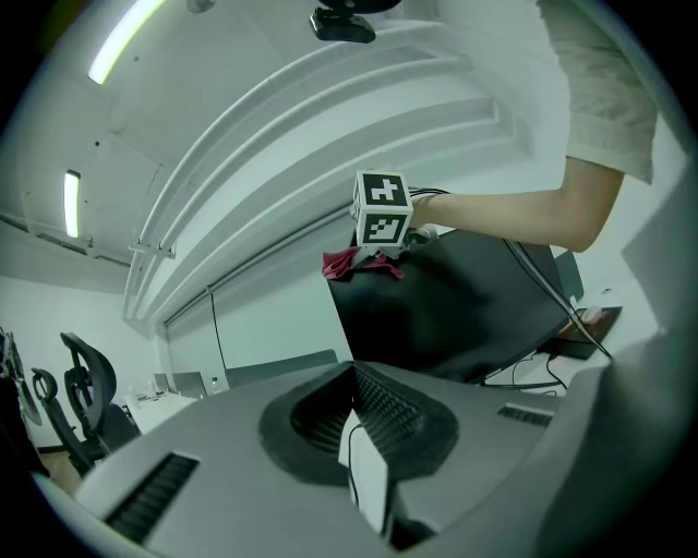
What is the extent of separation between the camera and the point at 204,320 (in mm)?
1337

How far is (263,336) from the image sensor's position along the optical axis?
106.8 cm

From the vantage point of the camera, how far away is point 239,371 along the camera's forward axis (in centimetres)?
78.0

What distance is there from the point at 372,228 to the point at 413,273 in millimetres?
187

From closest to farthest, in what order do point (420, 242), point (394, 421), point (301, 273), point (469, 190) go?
1. point (394, 421)
2. point (420, 242)
3. point (469, 190)
4. point (301, 273)

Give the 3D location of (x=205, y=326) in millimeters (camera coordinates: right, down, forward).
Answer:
(-1463, 491, 1320)

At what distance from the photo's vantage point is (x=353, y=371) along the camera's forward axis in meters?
0.10

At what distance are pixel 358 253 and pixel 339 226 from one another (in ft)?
2.51

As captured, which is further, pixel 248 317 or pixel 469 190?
pixel 248 317

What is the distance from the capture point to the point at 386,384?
2.90 inches

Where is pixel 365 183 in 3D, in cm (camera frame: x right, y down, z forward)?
(1.9, -11.3, 17.9)

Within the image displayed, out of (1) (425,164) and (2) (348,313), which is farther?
(1) (425,164)

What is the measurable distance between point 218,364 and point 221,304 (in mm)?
572

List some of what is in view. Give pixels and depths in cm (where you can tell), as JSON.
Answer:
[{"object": "pink cloth", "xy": [337, 264], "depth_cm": 34.9}, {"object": "monitor", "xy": [458, 317]}]

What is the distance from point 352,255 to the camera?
33.4cm

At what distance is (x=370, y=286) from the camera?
35.7 centimetres

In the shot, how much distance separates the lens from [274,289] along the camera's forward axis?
1.11 meters

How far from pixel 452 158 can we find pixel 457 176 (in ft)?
0.41
